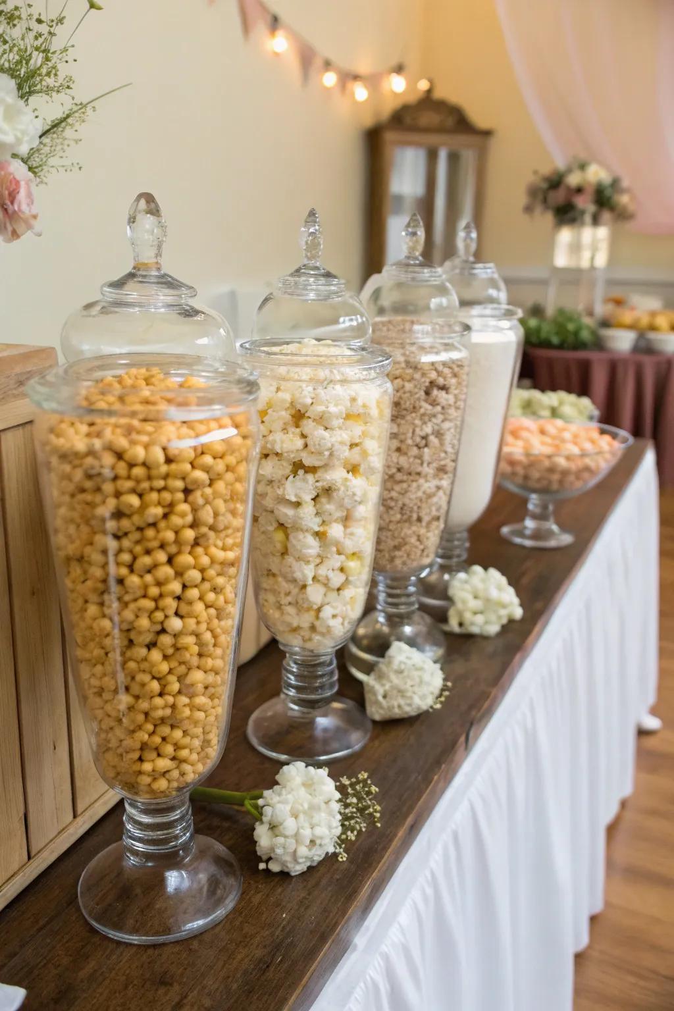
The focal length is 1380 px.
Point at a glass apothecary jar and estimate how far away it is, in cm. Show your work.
Pixel: (152, 609)
Edge pixels: (143, 355), (160, 941)
Size in the image = √((160 - 143)² + (941 - 355)²) = 586 px
True size ≈ 36.0 cm
Distance = focal length · true size / size in the image = 1380 · 36.0 / 586 = 84.8 cm
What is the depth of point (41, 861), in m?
0.940
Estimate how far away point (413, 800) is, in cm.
102.1
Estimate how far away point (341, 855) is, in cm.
95.8
